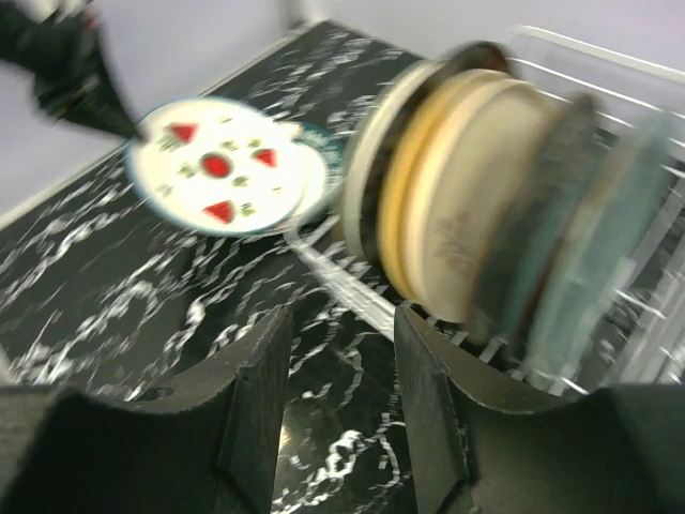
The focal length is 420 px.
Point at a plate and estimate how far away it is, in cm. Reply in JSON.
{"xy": [217, 168], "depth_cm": 48.0}
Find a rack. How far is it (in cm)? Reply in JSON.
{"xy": [562, 64], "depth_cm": 52.8}
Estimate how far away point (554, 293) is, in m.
0.237
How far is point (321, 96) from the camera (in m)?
0.648
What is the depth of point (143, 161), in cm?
45.6
